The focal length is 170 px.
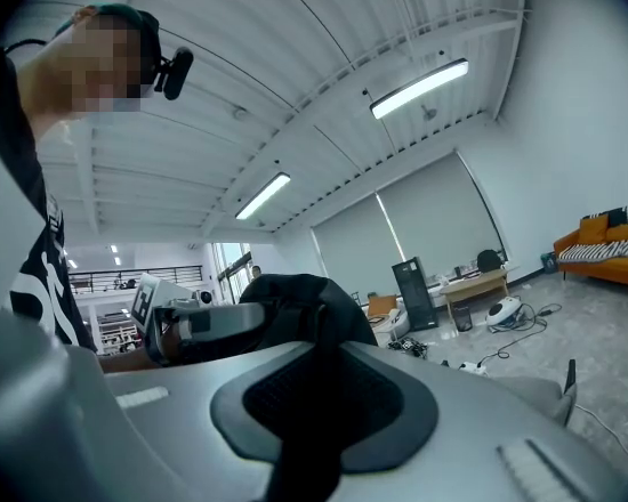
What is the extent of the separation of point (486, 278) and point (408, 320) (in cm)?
120.3

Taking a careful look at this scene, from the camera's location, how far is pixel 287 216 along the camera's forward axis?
3941mm

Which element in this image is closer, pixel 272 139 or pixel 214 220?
pixel 272 139

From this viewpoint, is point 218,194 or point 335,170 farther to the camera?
point 335,170

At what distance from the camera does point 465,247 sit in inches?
89.71

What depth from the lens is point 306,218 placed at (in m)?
4.00

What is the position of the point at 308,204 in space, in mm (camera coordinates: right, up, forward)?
(-118, 1010, 3720)

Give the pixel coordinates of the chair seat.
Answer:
(544, 394)

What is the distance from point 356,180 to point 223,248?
631.2cm

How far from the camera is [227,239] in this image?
3563 millimetres

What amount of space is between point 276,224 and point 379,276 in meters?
2.65

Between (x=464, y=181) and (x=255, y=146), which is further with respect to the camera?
(x=464, y=181)

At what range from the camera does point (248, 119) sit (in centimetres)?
148.4

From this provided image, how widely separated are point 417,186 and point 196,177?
3.48 metres

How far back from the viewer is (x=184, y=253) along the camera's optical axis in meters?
7.42

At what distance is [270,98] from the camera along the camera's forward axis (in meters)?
1.33

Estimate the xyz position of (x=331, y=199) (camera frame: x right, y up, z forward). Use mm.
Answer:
(366, 1105, 3578)

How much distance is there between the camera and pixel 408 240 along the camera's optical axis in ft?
9.43
